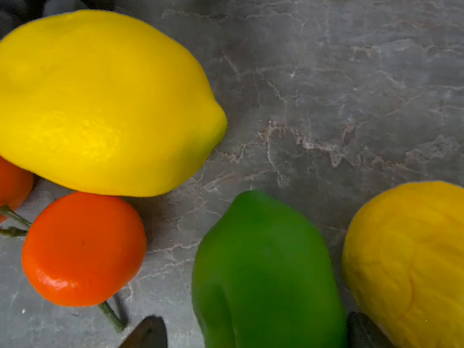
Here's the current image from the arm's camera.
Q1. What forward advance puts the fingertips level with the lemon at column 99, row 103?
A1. 2.3 cm

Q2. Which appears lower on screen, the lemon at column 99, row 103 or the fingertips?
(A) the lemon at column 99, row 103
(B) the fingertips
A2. (B) the fingertips

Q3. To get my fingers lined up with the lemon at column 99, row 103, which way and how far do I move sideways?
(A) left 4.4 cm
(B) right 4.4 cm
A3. (A) left 4.4 cm

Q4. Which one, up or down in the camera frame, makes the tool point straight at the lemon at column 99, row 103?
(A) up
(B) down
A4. (A) up

